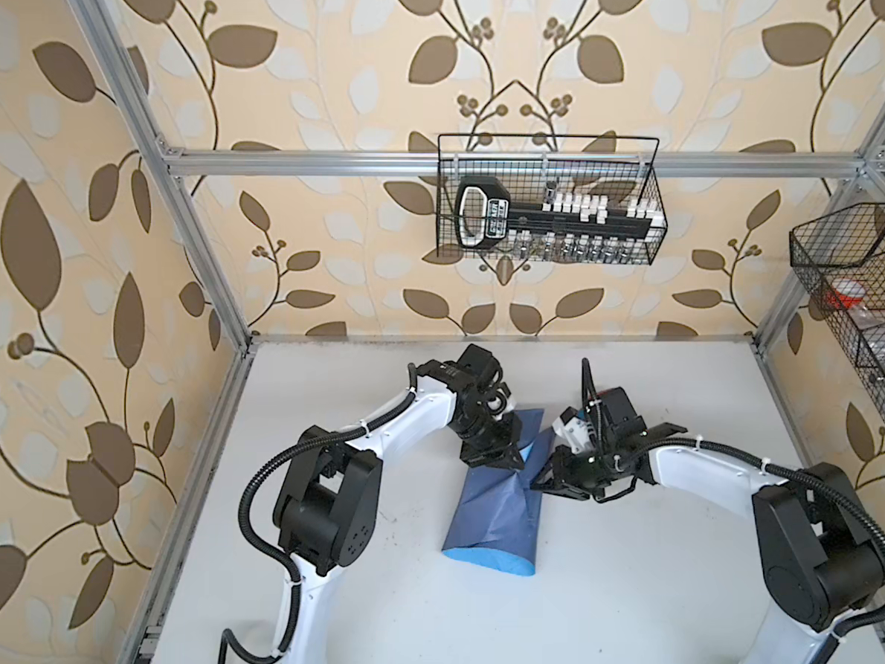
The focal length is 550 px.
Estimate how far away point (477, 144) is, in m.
0.921
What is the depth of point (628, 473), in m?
0.707
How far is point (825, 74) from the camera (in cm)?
83.7
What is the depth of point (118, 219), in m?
0.834
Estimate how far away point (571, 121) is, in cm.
89.3
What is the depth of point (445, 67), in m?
0.832
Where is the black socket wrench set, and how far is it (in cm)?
(566, 227), 84.7 cm
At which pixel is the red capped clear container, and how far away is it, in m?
(846, 292), 0.820 m
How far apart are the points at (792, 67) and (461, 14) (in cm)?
50.7
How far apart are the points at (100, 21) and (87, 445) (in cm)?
59.8
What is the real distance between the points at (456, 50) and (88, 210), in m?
0.583
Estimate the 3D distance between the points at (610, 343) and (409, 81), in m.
0.664
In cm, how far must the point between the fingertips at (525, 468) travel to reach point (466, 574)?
19.6
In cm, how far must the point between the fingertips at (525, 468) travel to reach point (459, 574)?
20.3
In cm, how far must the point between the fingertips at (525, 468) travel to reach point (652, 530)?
23.6
